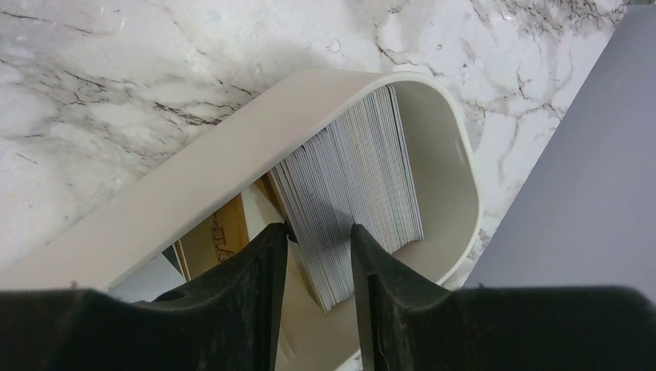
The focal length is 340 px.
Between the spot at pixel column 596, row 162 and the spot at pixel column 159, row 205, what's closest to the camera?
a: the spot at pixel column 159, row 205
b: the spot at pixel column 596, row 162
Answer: a
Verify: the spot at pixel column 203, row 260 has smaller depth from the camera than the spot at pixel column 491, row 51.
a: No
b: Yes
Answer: b
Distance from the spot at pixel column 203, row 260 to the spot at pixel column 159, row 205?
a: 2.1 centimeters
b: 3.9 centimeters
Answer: b
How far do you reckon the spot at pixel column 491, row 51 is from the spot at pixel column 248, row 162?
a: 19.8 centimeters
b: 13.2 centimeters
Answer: a
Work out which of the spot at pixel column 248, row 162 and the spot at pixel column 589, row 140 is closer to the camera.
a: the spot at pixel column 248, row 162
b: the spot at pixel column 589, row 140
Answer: a
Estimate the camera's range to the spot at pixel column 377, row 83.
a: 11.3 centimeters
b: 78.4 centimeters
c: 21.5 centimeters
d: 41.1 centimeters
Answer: a
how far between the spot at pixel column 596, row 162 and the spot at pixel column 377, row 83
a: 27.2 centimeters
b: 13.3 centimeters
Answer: a
